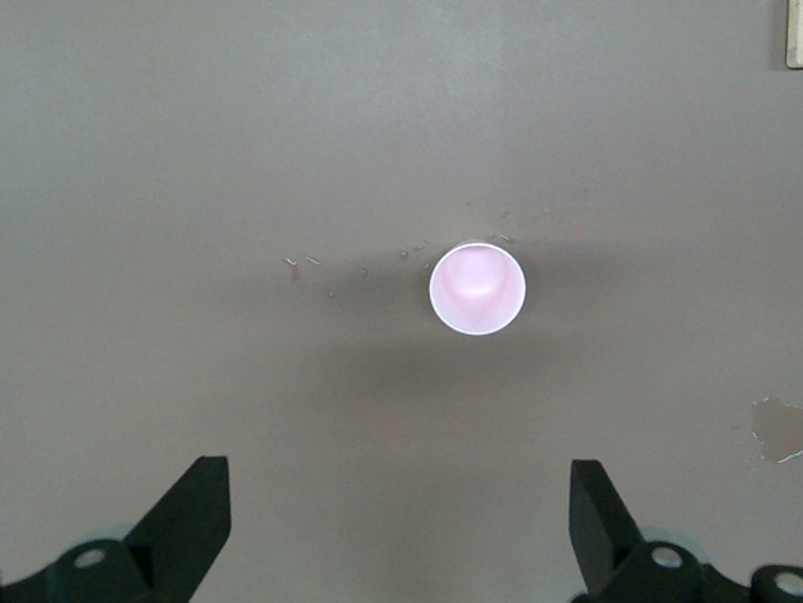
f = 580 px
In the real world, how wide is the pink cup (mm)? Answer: 81 millimeters
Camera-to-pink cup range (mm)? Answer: 526 millimeters
